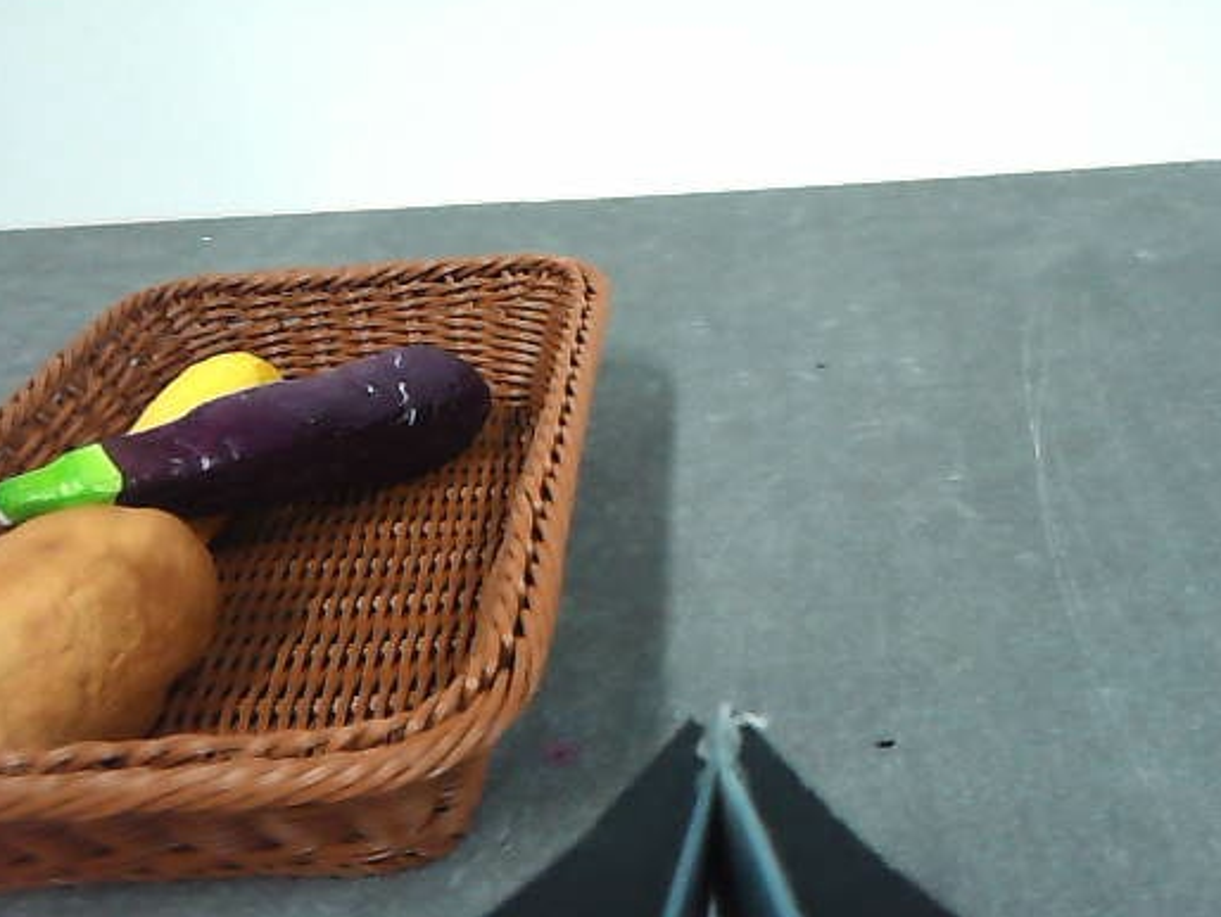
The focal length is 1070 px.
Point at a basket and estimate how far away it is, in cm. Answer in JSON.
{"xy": [321, 747], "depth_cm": 21.5}
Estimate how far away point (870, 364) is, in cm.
49.5
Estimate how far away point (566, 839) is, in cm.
27.2
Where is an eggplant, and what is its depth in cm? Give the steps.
Position in the image: (369, 421)
Endpoints: (5, 523), (488, 389)
Apparent span = √((488 - 5)² + (523 - 389)²) = 501 px
Real span ≈ 16.3 cm
Distance = focal length × real span / apparent span = 1070 × 16.3 / 501 = 34.8 cm
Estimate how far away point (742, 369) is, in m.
0.500
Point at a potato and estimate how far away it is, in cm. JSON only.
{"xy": [84, 609], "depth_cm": 26.1}
